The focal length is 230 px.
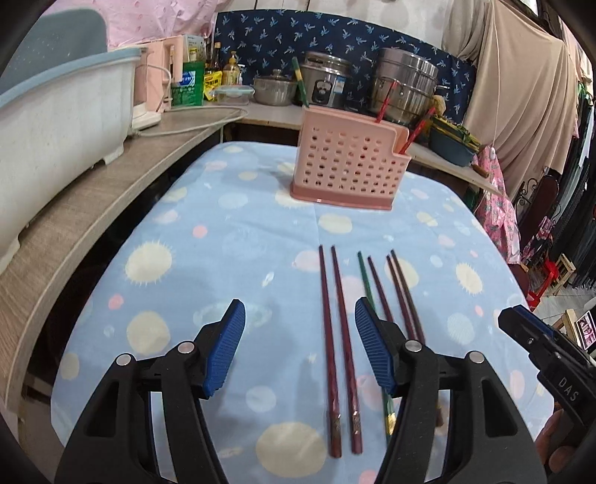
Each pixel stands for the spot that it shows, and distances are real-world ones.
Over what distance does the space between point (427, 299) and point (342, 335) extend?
0.13 meters

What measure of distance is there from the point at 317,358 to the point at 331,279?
0.314 feet

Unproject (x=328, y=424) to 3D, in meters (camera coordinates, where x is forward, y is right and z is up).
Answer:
(0.140, 0.024, -0.148)

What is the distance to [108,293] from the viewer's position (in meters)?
0.18

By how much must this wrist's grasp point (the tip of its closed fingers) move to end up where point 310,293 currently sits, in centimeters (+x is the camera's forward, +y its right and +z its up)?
(10.7, 1.3, -2.0)

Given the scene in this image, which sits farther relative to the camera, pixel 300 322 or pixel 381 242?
pixel 381 242

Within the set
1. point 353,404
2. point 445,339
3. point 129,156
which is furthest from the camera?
point 129,156

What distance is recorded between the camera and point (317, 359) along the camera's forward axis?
0.18 metres

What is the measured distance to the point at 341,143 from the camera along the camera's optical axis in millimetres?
306

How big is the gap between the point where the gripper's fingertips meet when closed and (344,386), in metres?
0.11

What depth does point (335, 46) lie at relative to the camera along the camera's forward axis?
2.695 ft

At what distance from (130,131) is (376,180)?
0.48 metres

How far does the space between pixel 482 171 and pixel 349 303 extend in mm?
1030

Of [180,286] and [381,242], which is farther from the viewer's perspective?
[381,242]

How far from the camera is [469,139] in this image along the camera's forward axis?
625 millimetres

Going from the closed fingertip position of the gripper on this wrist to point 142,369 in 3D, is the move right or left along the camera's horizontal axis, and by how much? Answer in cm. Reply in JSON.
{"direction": "left", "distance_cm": 6.0}

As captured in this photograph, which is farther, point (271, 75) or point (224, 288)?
point (271, 75)

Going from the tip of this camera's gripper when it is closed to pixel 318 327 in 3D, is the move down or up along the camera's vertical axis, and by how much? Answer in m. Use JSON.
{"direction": "down", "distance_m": 0.048}

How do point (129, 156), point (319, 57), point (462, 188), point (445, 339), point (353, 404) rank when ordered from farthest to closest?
point (462, 188) → point (319, 57) → point (129, 156) → point (445, 339) → point (353, 404)

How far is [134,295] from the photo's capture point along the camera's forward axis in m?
0.19

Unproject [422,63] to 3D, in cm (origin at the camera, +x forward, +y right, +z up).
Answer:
(56.7, 46.1, 66.6)

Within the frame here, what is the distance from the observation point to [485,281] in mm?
288

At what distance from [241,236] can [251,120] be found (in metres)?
0.48

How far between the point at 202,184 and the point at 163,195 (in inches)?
2.81

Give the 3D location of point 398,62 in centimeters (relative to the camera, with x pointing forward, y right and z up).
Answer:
(60.1, 37.0, 66.8)

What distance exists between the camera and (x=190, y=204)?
31.3 centimetres

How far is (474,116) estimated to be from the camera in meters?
0.82
